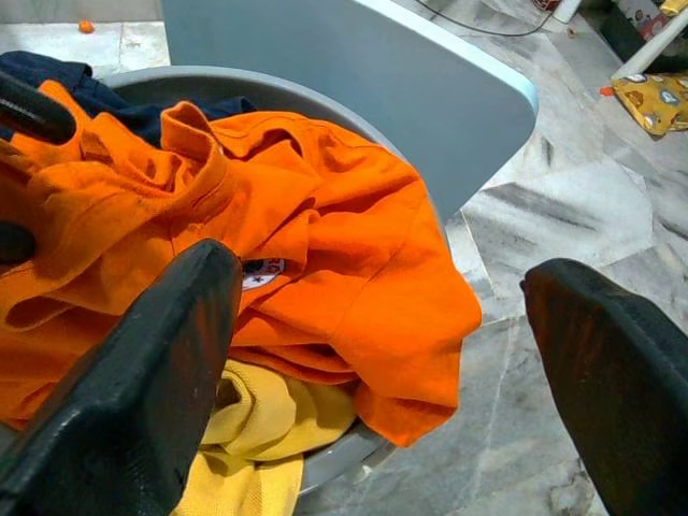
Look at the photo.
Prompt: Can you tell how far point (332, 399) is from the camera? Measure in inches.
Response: 9.6 in.

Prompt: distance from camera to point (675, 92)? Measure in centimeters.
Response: 149.7 cm, roughly.

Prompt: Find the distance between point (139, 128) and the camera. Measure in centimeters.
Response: 28.6 cm, roughly.

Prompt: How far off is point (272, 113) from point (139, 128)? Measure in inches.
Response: I'd say 3.6 in.

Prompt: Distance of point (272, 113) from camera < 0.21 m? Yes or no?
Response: No

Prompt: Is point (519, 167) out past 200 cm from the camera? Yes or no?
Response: No

